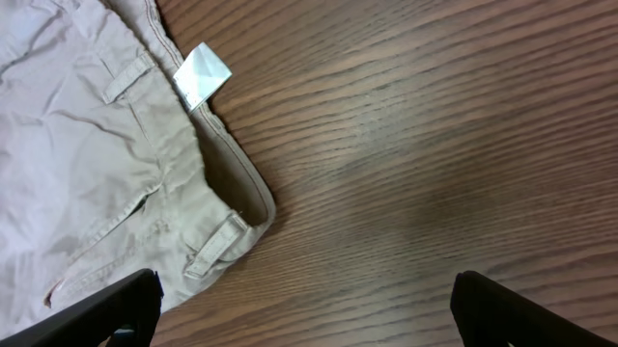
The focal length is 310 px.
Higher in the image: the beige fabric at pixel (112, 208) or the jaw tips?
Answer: the beige fabric at pixel (112, 208)
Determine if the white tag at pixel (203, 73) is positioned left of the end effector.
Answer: yes
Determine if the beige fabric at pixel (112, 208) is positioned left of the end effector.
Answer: yes
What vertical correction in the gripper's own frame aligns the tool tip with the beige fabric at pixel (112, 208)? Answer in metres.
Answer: down: 0.069 metres
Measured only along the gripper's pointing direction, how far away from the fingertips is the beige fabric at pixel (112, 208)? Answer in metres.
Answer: 0.157 metres
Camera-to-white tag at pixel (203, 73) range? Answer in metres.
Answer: 0.245 metres
